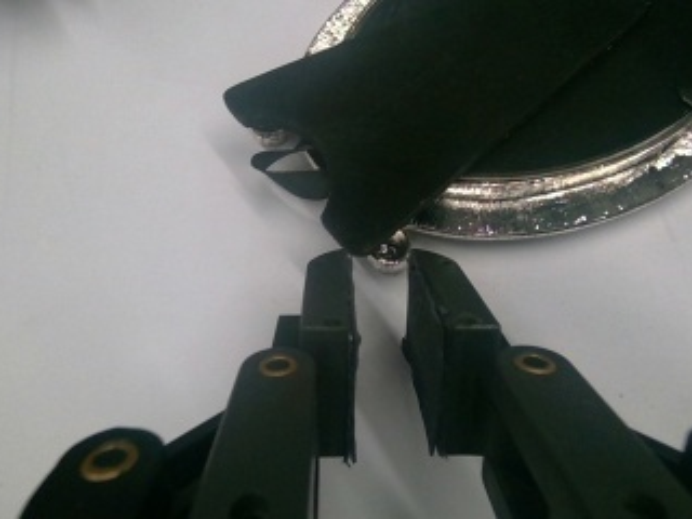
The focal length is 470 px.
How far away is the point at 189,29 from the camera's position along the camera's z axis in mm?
176

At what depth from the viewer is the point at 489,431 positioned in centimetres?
7.2

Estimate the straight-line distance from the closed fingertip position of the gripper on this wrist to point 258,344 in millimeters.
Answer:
34

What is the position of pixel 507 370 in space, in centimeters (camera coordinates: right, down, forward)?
(2.3, 1.6, 6.6)

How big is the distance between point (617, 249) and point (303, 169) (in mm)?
89

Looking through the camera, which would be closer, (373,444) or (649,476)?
(649,476)

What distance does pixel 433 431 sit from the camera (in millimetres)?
77

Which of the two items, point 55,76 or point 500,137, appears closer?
point 500,137

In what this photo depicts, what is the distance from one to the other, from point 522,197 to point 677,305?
47 millimetres

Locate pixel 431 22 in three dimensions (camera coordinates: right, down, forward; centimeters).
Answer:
(2.6, -7.3, 14.4)

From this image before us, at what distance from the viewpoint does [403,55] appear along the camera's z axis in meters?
0.140

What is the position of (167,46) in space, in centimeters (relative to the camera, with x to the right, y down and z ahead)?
(-6.6, -7.9, 17.2)

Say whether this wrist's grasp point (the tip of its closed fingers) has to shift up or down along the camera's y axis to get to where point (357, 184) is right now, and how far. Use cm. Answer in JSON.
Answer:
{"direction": "up", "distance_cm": 2.4}

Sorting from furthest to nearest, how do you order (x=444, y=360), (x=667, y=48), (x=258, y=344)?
(x=667, y=48)
(x=258, y=344)
(x=444, y=360)

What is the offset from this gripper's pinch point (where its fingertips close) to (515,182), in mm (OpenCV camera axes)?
(40, -28, 18)

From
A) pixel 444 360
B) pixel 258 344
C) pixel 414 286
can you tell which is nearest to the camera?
pixel 444 360

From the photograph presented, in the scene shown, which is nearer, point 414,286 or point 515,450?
point 515,450

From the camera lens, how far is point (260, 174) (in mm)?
144

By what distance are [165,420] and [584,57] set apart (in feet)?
0.505

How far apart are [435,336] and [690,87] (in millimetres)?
122

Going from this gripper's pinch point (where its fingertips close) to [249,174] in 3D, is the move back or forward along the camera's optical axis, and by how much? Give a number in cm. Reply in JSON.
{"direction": "forward", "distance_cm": 3.2}

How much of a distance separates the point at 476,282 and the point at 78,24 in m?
0.179

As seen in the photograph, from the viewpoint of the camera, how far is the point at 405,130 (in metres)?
0.131

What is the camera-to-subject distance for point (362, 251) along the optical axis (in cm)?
10.6

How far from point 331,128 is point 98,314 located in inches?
3.16

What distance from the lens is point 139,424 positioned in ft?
0.369

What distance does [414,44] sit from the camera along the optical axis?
0.463 ft
